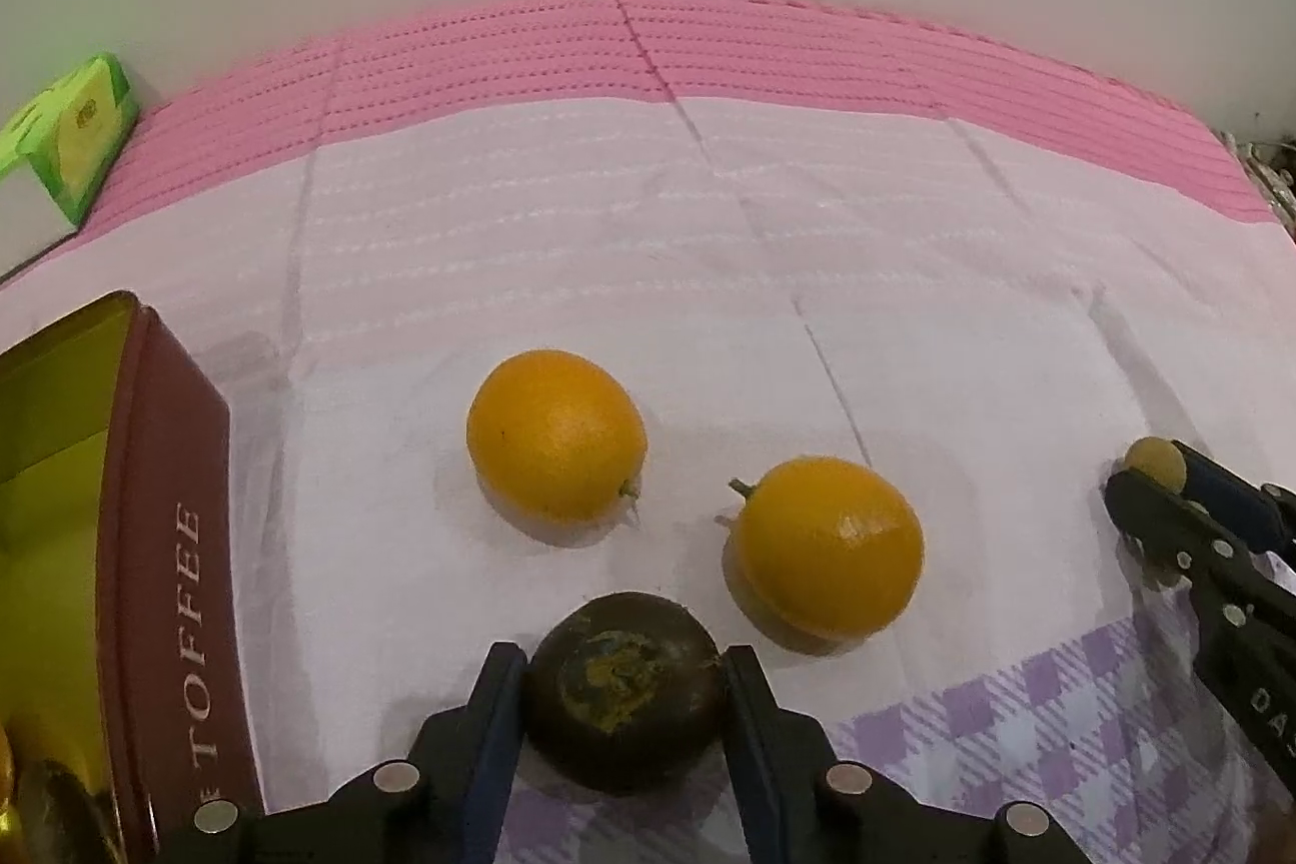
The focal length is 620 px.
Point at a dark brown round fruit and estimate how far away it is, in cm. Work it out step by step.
Pixel: (624, 688)
Endpoints: (554, 765), (698, 621)
Size in pixels = sqrt((698 - 554)**2 + (765 - 621)**2) = 204 px
Actual size ~ 3.7 cm
Depth = focal length * actual size / size in pixels = 620 * 3.7 / 204 = 11.2 cm
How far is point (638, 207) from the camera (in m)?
0.19
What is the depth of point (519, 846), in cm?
11.0
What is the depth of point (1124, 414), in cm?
16.2
